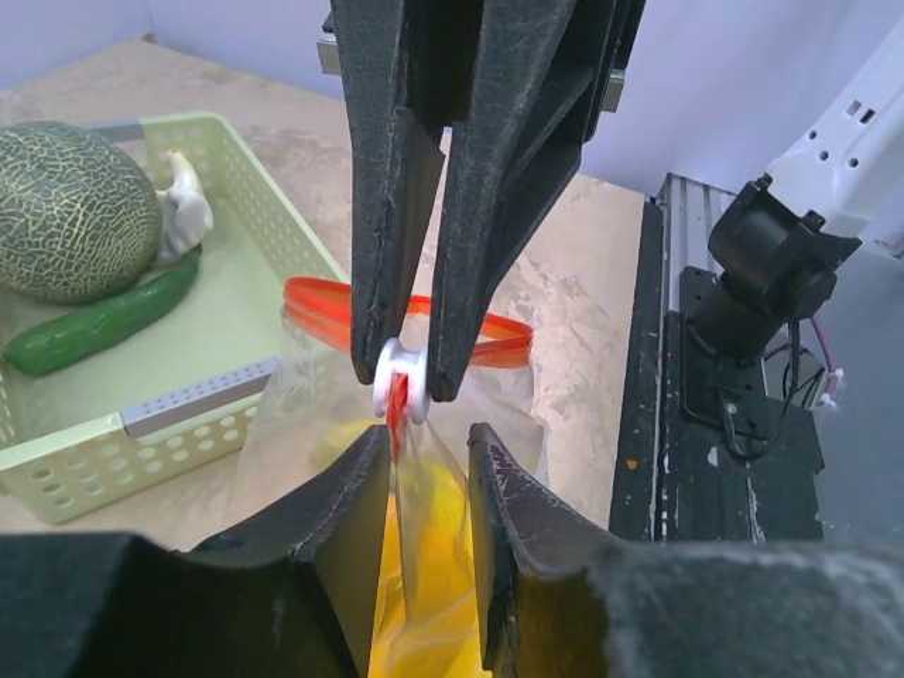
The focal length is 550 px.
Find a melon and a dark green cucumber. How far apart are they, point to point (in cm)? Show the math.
Melon: at (79, 205), depth ≈ 33.4 cm
Dark green cucumber: at (54, 345), depth ≈ 35.1 cm
Offset across the image ≈ 9.1 cm
Depth offset = 35.1 - 33.4 = 1.7 cm
Straight-line distance = √(offset across the image² + depth offset²) = √(9.1² + 1.7²) = 9.3 cm
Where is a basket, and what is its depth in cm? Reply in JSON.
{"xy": [95, 431], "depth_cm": 25.2}
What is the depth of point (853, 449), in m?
0.435
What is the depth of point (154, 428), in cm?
27.0
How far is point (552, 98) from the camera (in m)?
0.113
